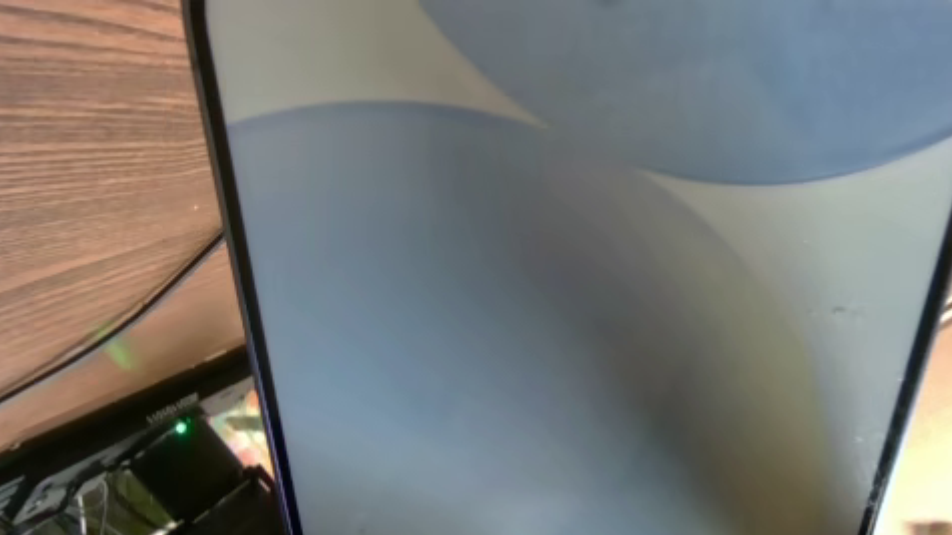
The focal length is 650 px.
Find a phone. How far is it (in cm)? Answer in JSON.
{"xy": [598, 209], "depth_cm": 6.6}
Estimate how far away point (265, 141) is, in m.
0.063
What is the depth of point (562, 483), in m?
0.081
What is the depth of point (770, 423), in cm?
7.6
